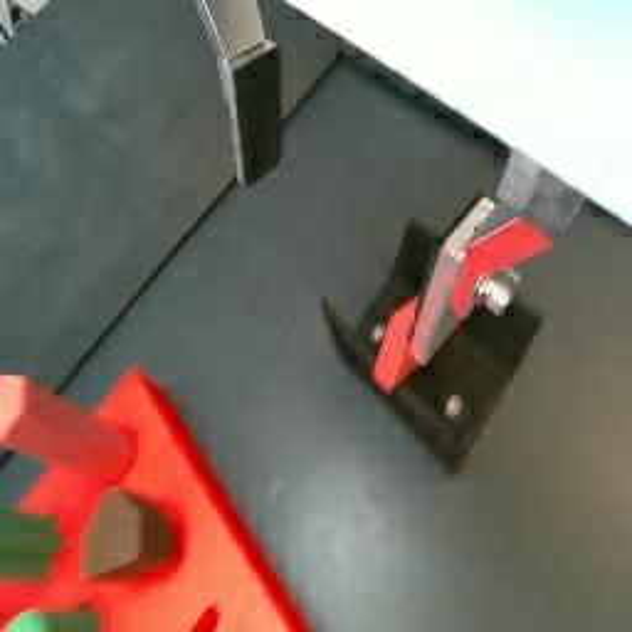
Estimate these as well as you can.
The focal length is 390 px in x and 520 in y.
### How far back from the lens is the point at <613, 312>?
~304 millimeters

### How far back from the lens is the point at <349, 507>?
~302 millimeters

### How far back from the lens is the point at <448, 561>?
~273 millimeters

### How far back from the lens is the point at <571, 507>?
~266 millimeters

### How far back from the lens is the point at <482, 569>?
~266 millimeters

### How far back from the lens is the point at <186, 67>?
~416 millimeters

